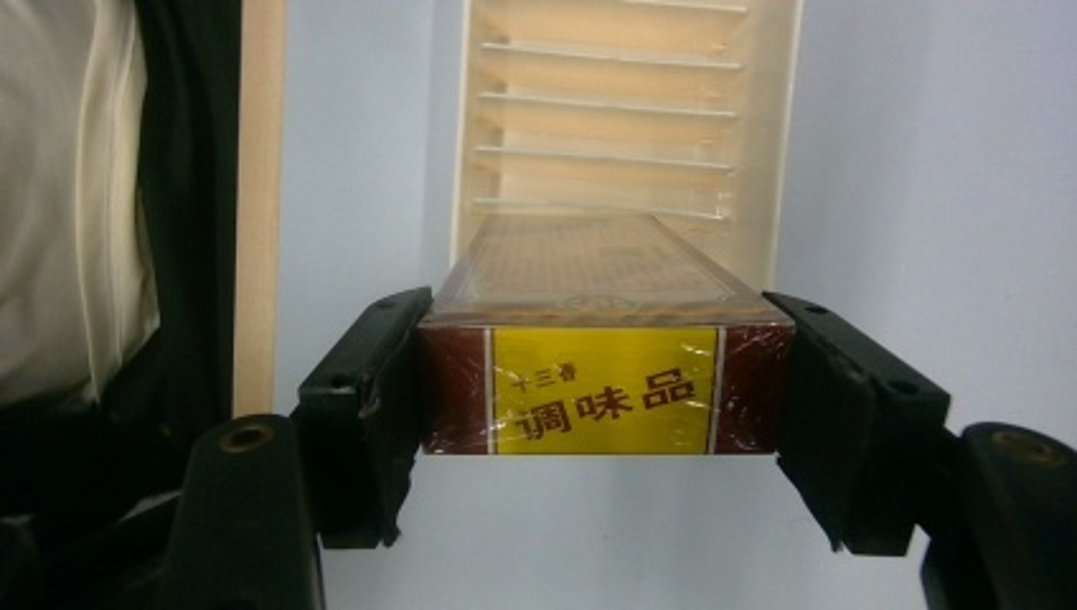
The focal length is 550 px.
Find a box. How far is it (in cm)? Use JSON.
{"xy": [608, 349], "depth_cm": 7.3}
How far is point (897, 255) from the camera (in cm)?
32.3
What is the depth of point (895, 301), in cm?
32.6
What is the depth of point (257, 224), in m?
0.335
